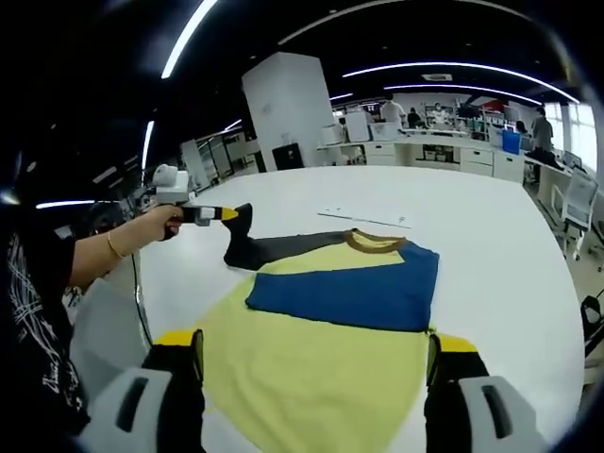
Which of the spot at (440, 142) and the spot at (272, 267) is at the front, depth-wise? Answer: the spot at (272, 267)
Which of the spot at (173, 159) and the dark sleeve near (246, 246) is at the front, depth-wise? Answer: the dark sleeve near (246, 246)
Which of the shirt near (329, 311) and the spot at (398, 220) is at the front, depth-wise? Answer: the shirt near (329, 311)
